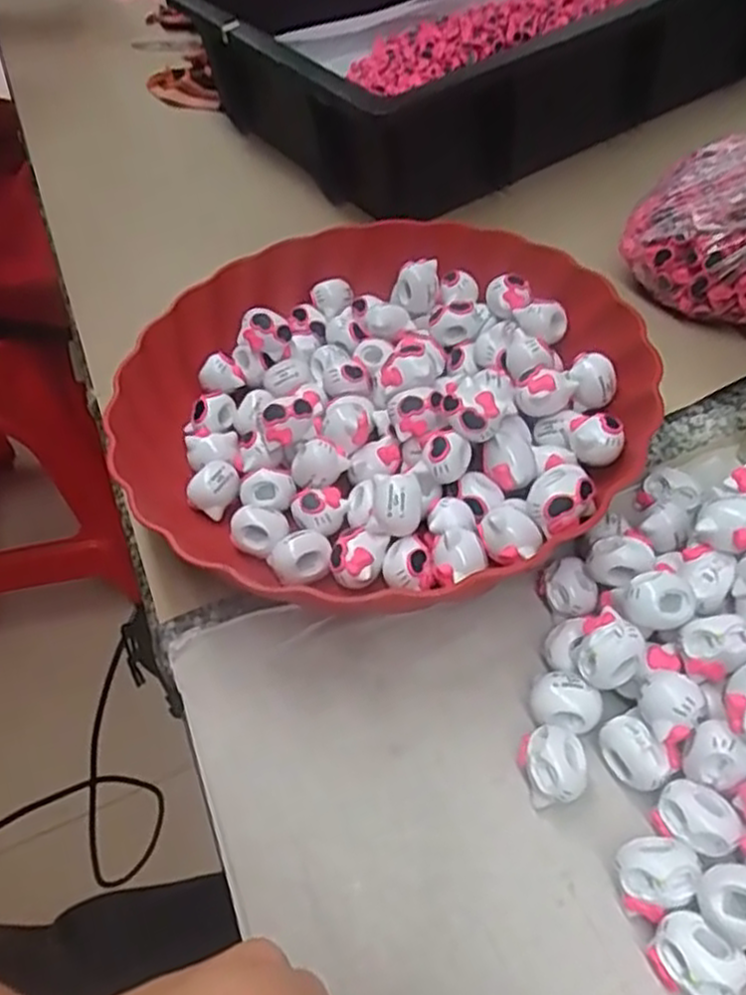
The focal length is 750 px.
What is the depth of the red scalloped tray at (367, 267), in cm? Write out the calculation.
Endpoints: (105, 417), (664, 417)
Physical size: about 27.3 cm
Size in pixels = 664 - 105 = 559 px
Depth = focal length * physical size / size in pixels = 750 * 27.3 / 559 = 36.6 cm
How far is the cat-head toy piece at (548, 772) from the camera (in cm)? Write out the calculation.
Endpoints: (544, 724), (543, 809)
Physical size: about 3.0 cm
Size in pixels = sqrt((544 - 543)^2 + (809 - 724)^2) = 85 px
Depth = focal length * physical size / size in pixels = 750 * 3.0 / 85 = 26.5 cm
